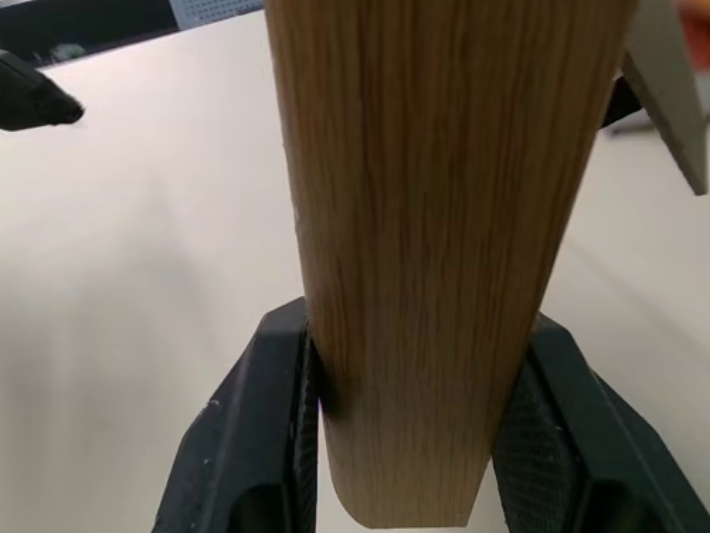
- How far is the spot at (465, 287) from me, looking through this camera?
- around 6.2 centimeters
- distance the spot at (567, 348) and the spot at (218, 413)
- around 4.4 centimeters
- Could you tell me how far apart the spot at (465, 287) and the spot at (179, 475) really are?
- around 3.8 centimeters
